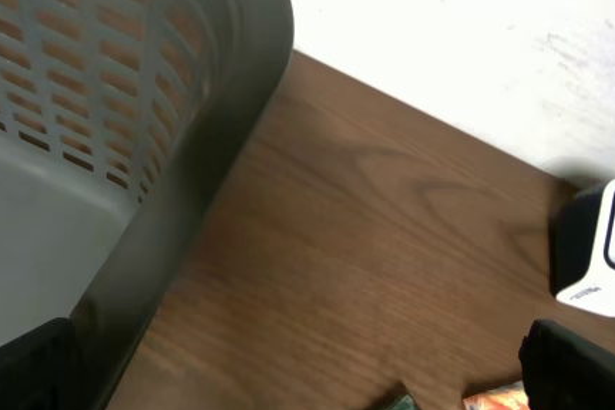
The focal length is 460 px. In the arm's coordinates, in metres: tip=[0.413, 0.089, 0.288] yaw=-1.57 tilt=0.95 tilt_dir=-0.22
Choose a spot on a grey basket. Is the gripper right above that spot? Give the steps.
Grey basket: pixel (50, 47)
Where the gripper would land: (177, 396)
Offset right in the image ≈ -0.101 m
Offset up in the image ≈ 0.166 m
Image right, in the arm's axes = (cos(yaw), sin(yaw)) = (cos(-1.57), sin(-1.57)) = (0.001, -1.000)
Image up, in the arm's axes = (-sin(yaw), cos(yaw)) = (1.000, 0.001)
Move = offset right × image right + offset up × image up = -0.101 × (0.001, -1.000) + 0.166 × (1.000, 0.001) = (0.166, 0.101) m
Goal = tip + move = (0.413, 0.089) + (0.166, 0.101) = (0.579, 0.190) m
Length of the move = √(0.166² + 0.101²) = 0.194 m
Lined up (within 0.02 m)? 0.194 ≥ 0.02, so no
